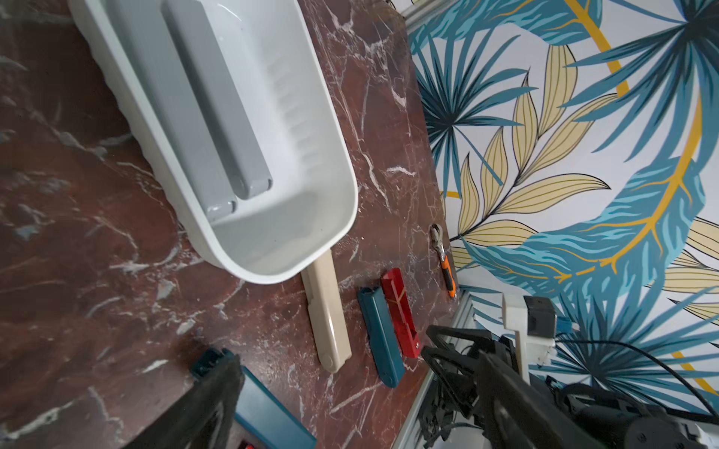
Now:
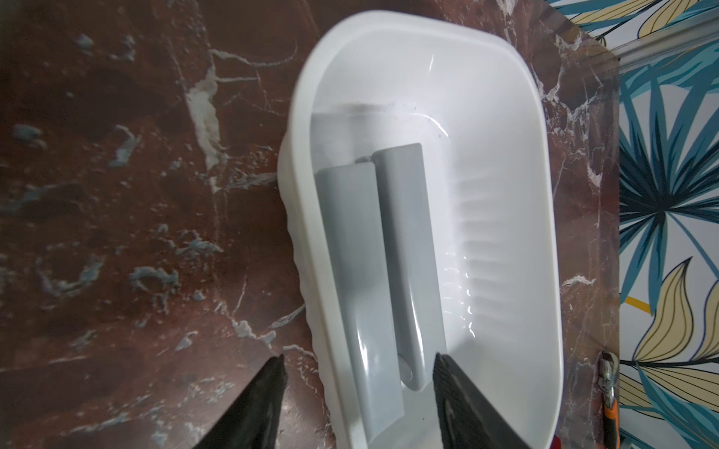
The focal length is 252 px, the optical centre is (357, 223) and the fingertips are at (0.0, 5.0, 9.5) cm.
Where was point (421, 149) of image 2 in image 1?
[203, 10]
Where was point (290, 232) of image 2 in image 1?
[95, 57]
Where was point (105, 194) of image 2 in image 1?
out of view
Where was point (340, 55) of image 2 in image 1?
out of view
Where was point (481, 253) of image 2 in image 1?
[295, 119]
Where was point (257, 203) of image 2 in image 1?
[57, 38]
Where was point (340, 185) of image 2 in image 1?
[123, 4]
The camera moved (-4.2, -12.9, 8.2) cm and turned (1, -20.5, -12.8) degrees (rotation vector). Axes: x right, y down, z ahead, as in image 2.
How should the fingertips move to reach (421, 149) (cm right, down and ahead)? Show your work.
Same point in image 1: (203, 10)
Lens distortion: small, but non-square pixels can throw off triangulation
Depth ≈ 13.7 cm
Right of the camera ≈ 3.4 cm
Down from the camera ≈ -3.8 cm
Offset = (right, down, depth) - fingertips = (3.4, -3.8, 13.7) - (0.0, 5.0, 9.5) = (3.4, -8.8, 4.2) cm
Would the fingertips close on that exact spot? no
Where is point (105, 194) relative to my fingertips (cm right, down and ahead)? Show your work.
Same point in image 1: out of view, so can't triangulate
Depth ≈ 10.0 cm
Right of the camera = (x - centre x) × depth / focal length = (105 - 357) × 10.0 / 252 = -10.0 cm
Down from the camera = (y - centre y) × depth / focal length = (194 - 223) × 10.0 / 252 = -1.2 cm
Offset = (right, down, depth) - fingertips = (-10.0, -1.2, 10.0) - (0.0, 5.0, 9.5) = (-10.0, -6.2, 0.5) cm
Would the fingertips close on that exact spot? no
